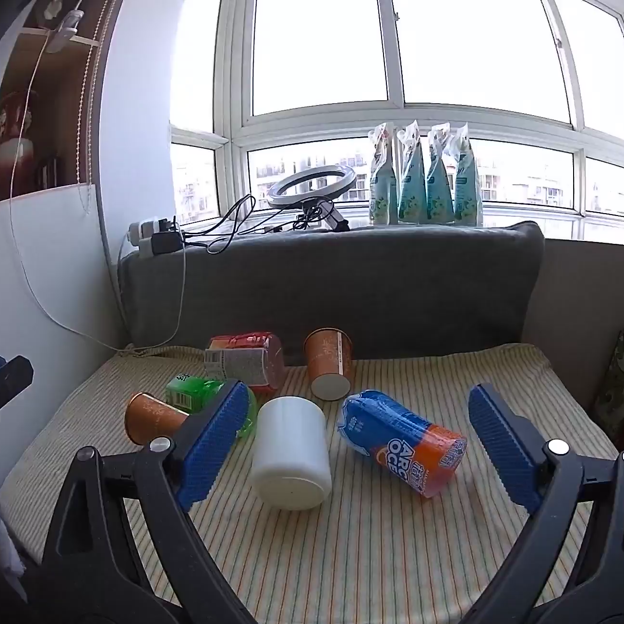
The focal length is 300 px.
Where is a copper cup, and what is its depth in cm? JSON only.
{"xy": [326, 347], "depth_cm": 39.7}
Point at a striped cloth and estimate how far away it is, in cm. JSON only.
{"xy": [379, 553], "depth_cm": 17.7}
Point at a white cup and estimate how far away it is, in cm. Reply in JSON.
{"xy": [291, 462], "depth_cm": 20.9}
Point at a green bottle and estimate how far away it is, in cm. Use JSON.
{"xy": [187, 393], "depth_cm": 31.3}
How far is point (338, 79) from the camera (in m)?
0.997
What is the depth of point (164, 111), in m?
0.611
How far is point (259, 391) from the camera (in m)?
0.379
